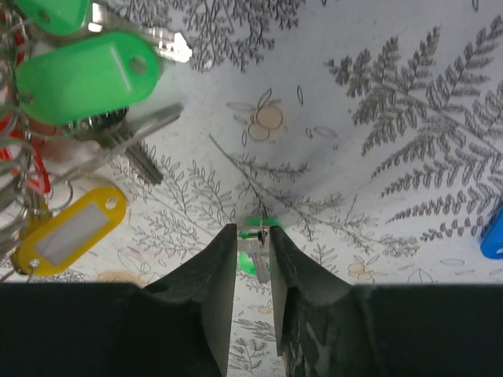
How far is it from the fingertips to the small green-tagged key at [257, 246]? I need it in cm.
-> 1.6 cm
